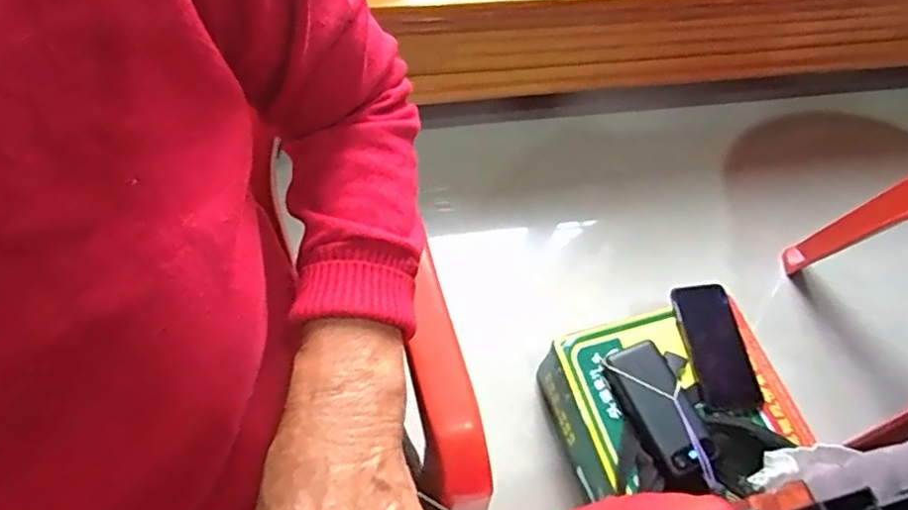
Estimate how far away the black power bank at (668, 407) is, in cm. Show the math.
Opposite edges: (627, 347), (704, 492)
Real size ≈ 19.9 cm
Size in pixels = sqrt((704 - 627)^2 + (492 - 347)^2) = 164 px
Focal length ≈ 610 px
Distance = focal length * real size / size in pixels = 610 * 19.9 / 164 = 74.0 cm
